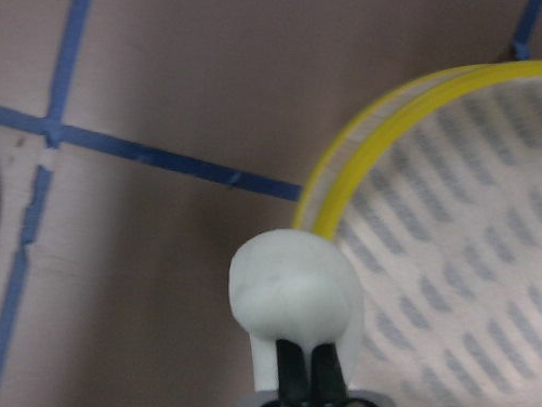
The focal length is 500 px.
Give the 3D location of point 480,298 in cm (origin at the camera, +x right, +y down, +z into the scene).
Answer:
(10.9, 4.9, 26.3)

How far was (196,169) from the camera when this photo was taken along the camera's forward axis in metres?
0.29

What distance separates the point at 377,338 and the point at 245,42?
0.17 metres

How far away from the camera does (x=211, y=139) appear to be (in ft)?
0.95

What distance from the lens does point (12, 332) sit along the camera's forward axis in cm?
30.2

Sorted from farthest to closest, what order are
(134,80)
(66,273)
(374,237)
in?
(66,273) > (134,80) > (374,237)

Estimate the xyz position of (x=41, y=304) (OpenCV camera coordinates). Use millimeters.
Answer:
(-137, 61, 300)

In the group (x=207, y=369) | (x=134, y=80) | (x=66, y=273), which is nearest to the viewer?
(x=134, y=80)

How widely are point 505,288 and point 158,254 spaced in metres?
0.19

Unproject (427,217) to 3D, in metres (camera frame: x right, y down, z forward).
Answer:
(0.078, 0.007, 0.251)

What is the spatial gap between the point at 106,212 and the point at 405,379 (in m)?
0.19

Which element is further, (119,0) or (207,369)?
(207,369)

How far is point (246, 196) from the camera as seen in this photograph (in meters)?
0.30

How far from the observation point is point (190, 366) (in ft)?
1.05

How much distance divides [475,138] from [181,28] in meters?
0.17

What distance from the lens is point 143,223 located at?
29.5 centimetres

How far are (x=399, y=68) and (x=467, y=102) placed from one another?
0.208 feet

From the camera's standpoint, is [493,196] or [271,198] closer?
[493,196]

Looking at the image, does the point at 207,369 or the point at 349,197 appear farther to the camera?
the point at 207,369

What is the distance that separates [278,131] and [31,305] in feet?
0.59

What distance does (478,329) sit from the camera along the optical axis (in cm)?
26.6

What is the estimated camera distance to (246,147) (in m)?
0.29

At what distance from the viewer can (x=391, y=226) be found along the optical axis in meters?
0.25
